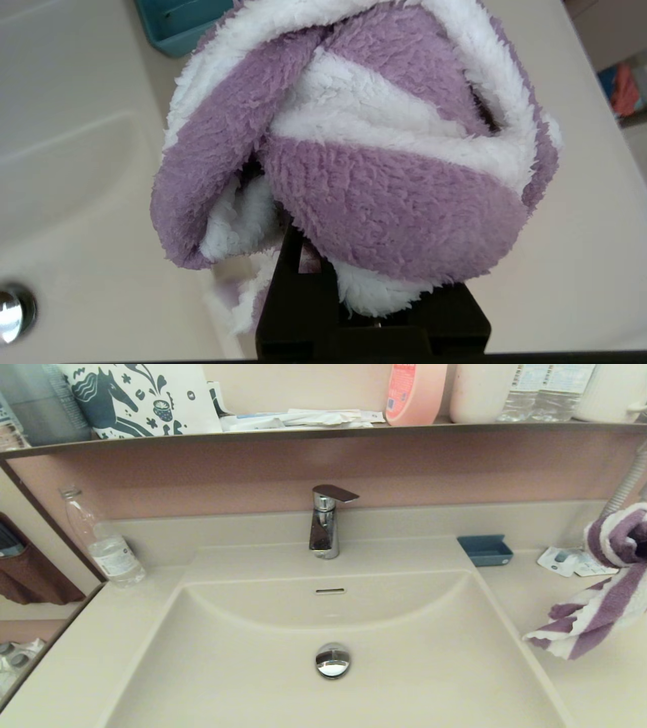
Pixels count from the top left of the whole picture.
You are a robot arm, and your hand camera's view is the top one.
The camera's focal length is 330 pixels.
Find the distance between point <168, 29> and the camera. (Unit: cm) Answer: about 33 centimeters
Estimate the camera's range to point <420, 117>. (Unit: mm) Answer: about 77 millimeters
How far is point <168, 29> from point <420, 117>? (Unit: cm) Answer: about 34 centimeters
